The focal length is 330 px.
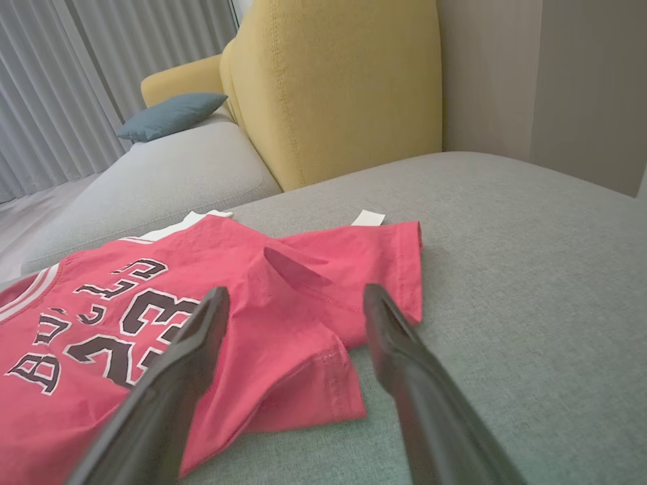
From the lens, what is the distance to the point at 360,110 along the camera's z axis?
58.9 cm

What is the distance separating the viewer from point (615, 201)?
1.013 ft

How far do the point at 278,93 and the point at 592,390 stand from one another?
55.2 centimetres

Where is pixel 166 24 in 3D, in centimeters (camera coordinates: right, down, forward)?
(-147.7, -204.9, 310.1)

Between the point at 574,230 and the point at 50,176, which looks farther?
the point at 50,176

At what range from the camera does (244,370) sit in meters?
0.175

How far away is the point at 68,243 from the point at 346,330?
25.64 inches

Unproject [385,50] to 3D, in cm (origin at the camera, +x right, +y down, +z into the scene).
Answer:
(9.6, -30.6, 56.1)

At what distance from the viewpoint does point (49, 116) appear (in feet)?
9.942

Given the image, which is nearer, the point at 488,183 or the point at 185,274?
the point at 185,274

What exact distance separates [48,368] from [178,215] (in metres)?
0.454

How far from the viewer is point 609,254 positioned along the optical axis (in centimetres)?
24.8

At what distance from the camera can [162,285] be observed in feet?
0.849

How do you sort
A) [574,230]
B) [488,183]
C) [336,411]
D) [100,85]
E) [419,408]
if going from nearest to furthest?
[419,408] → [336,411] → [574,230] → [488,183] → [100,85]

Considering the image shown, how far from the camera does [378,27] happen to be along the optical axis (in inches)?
21.50

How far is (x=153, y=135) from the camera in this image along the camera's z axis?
152.5 centimetres

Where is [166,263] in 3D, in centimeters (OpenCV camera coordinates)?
(-14.1, 1.8, 28.6)

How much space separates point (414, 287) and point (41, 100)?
4.119 meters

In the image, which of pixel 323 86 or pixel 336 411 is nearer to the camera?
pixel 336 411

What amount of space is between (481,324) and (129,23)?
3962 mm

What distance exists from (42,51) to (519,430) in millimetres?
4209

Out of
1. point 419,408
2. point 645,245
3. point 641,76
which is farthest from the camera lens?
point 641,76

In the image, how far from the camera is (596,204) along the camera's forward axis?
0.308m
